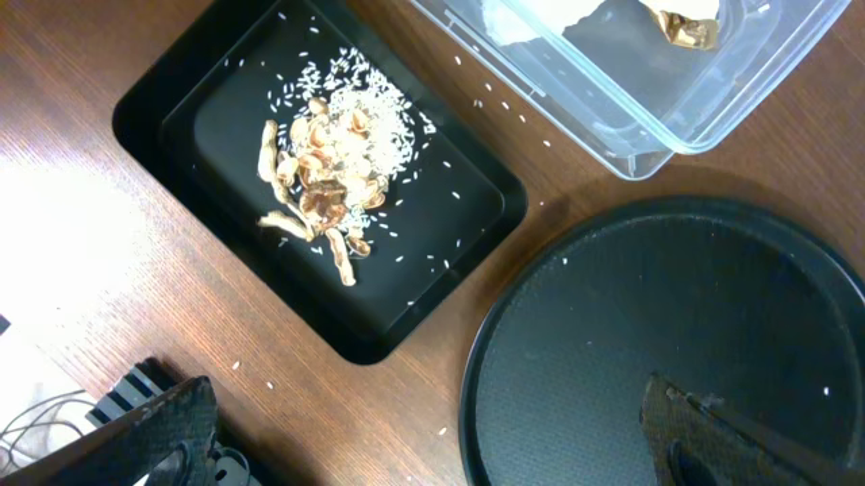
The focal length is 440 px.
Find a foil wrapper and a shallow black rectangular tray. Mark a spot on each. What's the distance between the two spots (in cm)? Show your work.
Foil wrapper: at (692, 34), depth ≈ 32.6 cm
Shallow black rectangular tray: at (193, 112), depth ≈ 35.5 cm
Difference across the image ≈ 39.3 cm
Depth difference = 35.5 - 32.6 = 2.9 cm
Straight-line distance = √(difference across the image² + depth difference²) = √(39.3² + 2.9²) = 39.4 cm
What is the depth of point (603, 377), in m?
0.373
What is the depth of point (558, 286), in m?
0.367
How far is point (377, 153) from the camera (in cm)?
35.8
